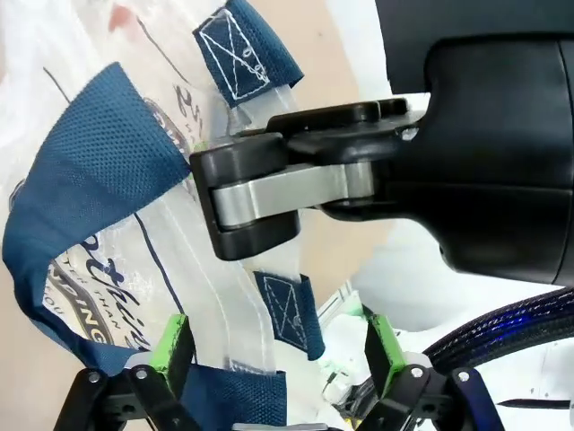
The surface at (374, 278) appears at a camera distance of 163.5 centimeters.
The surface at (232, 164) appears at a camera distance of 6.1 centimeters.
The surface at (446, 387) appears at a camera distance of 9.2 centimeters.
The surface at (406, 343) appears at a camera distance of 64.1 centimeters.
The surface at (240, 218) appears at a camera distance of 6.3 centimeters.
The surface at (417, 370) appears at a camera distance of 9.7 centimeters.
